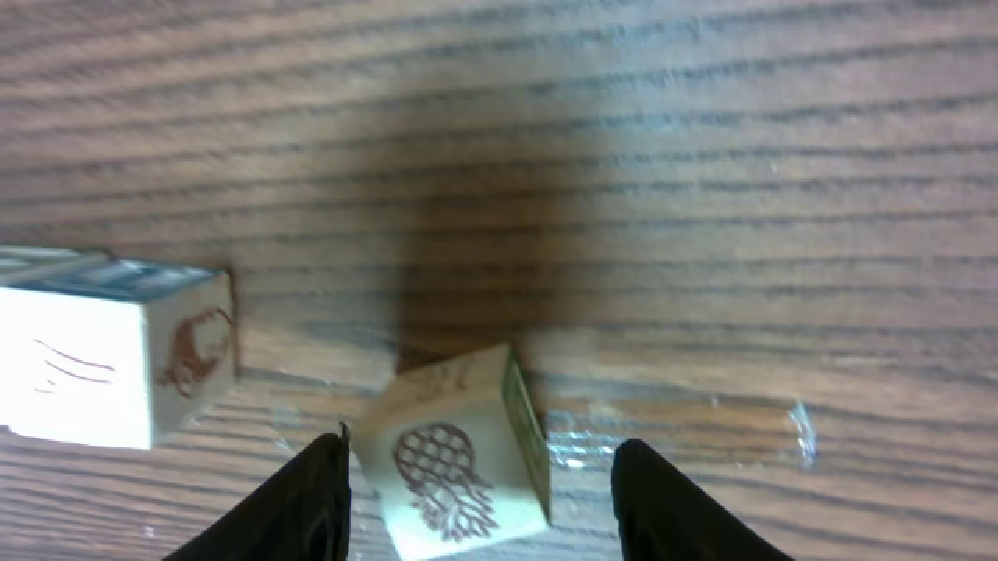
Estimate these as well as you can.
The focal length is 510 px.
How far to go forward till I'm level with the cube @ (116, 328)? ~0.8 centimetres
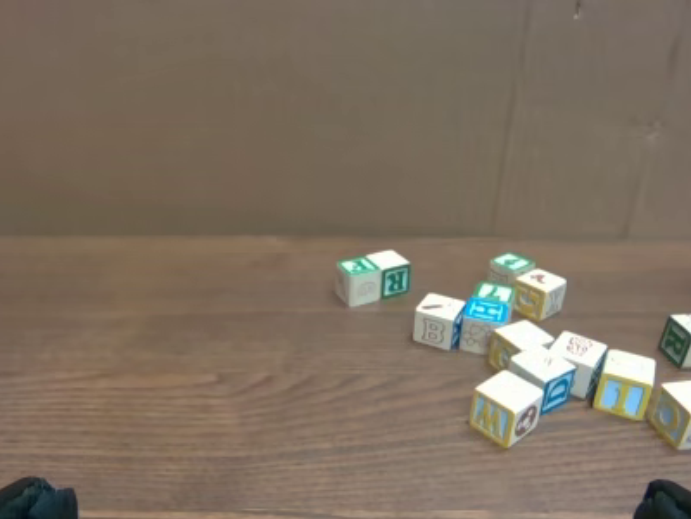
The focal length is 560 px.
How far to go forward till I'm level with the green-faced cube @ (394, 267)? ~38.3 centimetres
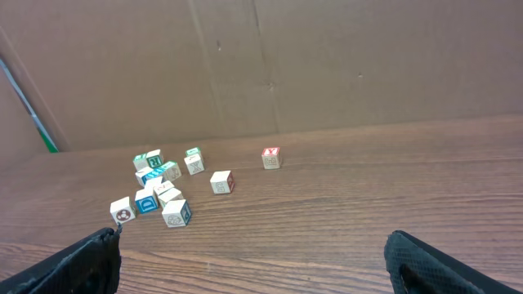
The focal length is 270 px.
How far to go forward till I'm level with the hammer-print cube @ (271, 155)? ~37.1 centimetres
